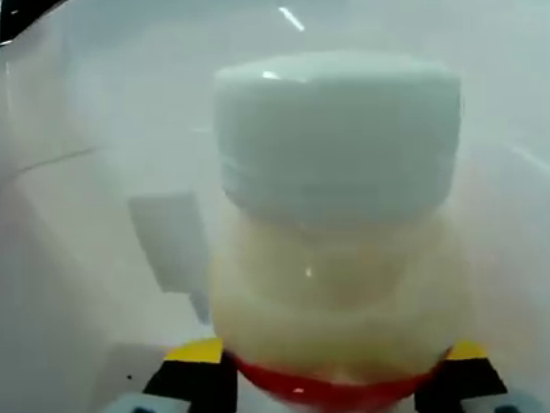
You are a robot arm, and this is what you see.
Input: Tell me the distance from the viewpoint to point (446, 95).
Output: Approx. 0.071 m
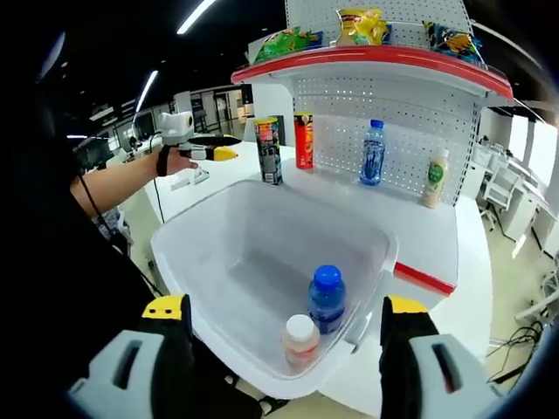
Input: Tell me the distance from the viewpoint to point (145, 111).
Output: Approx. 4.369 m
